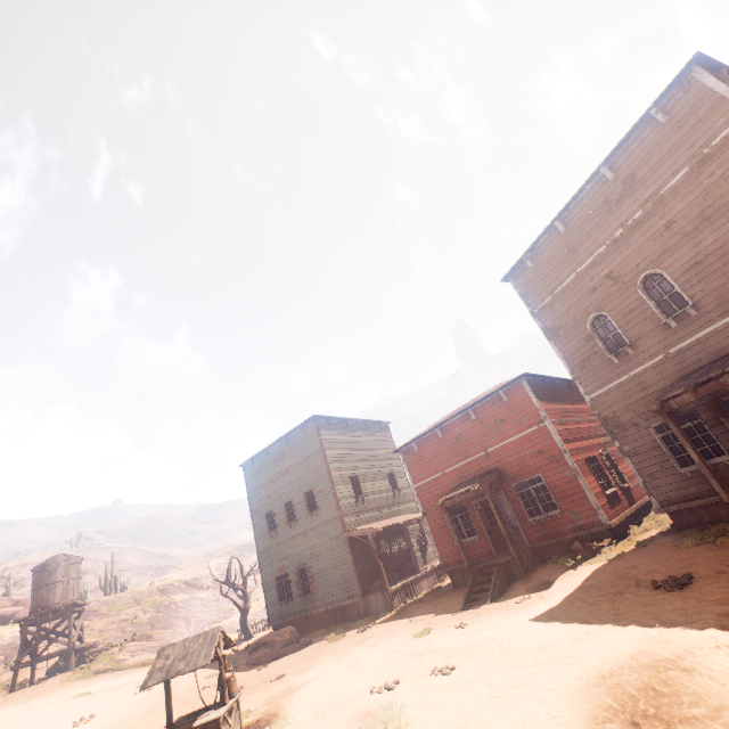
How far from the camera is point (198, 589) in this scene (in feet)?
142

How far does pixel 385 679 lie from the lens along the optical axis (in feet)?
28.6

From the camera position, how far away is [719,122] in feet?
31.2

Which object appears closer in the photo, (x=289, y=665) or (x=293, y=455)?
(x=289, y=665)

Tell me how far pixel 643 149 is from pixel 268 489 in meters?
25.1

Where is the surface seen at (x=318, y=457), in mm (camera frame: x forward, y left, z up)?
(22234, 2814, -5663)

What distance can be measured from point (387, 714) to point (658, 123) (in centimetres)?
1618

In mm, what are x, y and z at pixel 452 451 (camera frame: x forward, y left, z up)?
(17844, -4322, -4266)

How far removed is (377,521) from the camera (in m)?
22.4

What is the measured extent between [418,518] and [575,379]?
41.3ft

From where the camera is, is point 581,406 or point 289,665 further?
point 581,406

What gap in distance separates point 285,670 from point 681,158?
70.7ft

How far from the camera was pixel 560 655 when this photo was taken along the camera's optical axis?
6.73 meters

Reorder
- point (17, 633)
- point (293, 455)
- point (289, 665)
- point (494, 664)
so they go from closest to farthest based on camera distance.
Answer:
point (494, 664)
point (289, 665)
point (293, 455)
point (17, 633)

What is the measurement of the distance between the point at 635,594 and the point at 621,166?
482 inches

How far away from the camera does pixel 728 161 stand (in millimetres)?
9430

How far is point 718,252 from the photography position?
980 centimetres

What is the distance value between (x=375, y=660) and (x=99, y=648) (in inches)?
1062

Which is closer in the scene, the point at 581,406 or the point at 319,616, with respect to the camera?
the point at 581,406

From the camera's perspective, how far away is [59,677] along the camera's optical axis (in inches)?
807

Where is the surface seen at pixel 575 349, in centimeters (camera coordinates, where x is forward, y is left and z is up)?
(1370, -794, 58)

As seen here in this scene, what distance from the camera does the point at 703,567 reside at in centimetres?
826

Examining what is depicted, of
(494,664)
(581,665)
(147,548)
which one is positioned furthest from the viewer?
(147,548)
